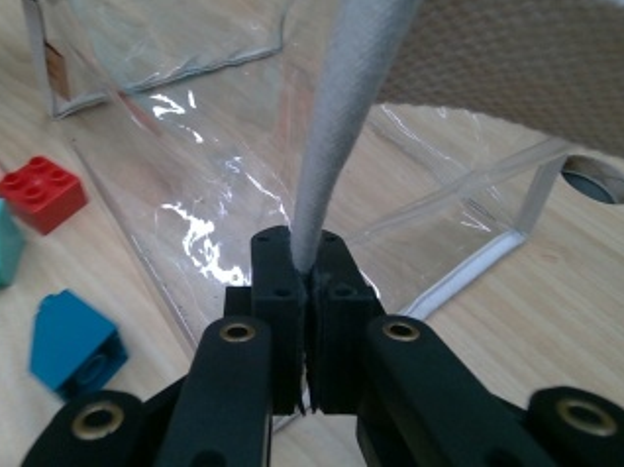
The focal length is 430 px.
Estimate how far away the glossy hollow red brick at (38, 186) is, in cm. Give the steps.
Actual span ≈ 3.7 cm
Edges: (23, 167), (65, 219)
Span in pixels = √((65 - 23)² + (219 - 167)²) = 67 px
Depth = focal length × actual span / span in pixels = 430 × 3.7 / 67 = 23.7 cm
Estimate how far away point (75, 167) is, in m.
0.26
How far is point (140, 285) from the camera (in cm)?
21.3
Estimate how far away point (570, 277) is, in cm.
24.0
